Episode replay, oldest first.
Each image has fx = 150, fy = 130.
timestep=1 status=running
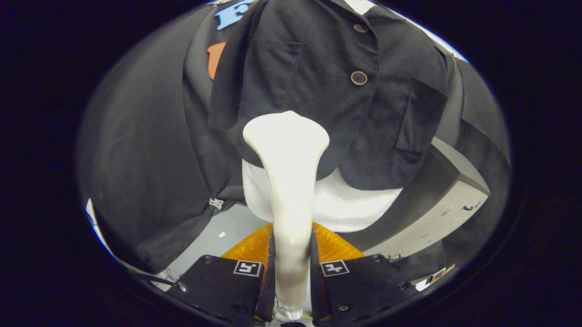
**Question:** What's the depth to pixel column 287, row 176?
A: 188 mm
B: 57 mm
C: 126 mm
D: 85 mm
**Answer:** C

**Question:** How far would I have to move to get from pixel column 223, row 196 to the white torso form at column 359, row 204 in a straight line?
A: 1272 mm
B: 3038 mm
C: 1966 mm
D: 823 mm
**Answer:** A

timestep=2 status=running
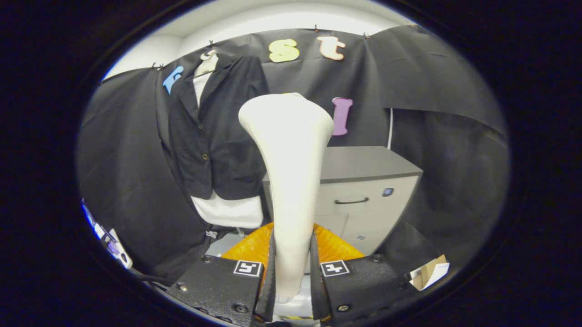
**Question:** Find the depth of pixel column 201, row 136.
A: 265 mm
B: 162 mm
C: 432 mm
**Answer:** C

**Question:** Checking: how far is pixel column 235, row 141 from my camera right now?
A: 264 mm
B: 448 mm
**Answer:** B

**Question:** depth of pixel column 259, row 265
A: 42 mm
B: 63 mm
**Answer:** B

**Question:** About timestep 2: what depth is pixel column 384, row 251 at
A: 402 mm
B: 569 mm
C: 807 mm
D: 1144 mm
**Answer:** C

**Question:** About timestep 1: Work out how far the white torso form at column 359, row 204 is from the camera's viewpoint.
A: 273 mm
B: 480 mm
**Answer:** A

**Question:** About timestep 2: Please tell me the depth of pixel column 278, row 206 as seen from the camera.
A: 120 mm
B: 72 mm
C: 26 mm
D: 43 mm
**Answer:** A

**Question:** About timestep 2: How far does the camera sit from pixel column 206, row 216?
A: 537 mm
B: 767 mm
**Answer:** A

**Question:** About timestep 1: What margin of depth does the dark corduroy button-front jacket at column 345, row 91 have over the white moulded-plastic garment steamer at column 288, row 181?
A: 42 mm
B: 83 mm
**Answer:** A

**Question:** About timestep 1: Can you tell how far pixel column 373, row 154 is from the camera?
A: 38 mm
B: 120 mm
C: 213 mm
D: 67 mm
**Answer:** C

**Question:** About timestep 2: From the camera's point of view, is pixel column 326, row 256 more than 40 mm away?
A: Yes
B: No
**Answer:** A

